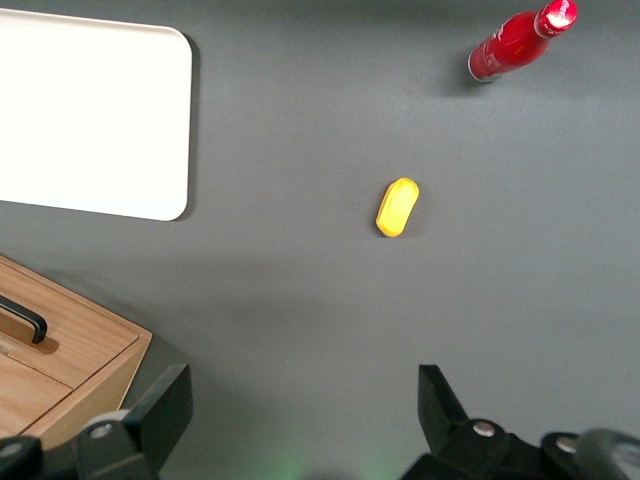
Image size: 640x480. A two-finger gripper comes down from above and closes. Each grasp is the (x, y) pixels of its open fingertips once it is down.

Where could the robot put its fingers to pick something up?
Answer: [[375, 197], [413, 214]]

